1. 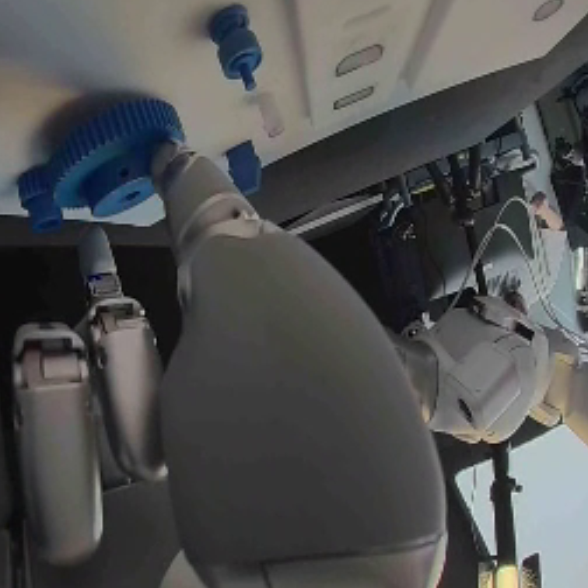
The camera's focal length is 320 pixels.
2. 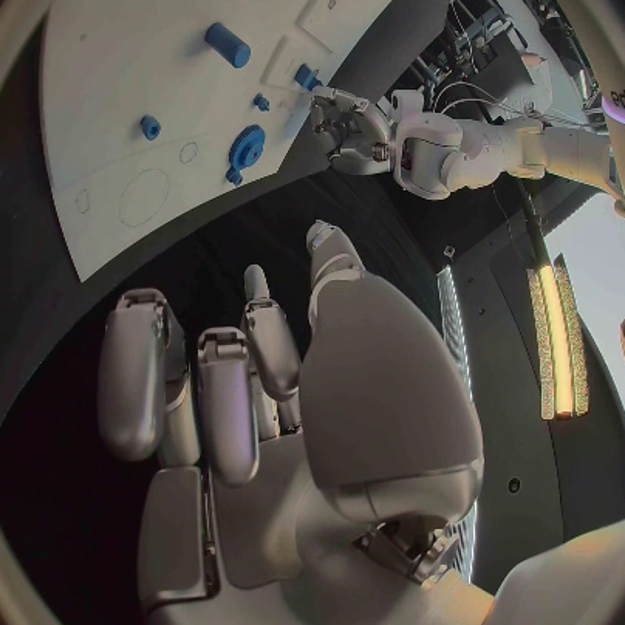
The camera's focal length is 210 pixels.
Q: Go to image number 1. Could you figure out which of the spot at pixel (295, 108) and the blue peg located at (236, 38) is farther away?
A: spot at pixel (295, 108)
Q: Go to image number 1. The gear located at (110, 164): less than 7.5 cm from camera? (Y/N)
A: N
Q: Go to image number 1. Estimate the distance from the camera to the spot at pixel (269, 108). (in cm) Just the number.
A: 14.4
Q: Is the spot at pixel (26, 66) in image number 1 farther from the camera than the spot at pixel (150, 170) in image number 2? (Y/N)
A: N
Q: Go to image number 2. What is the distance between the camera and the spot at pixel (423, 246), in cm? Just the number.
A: 240.7
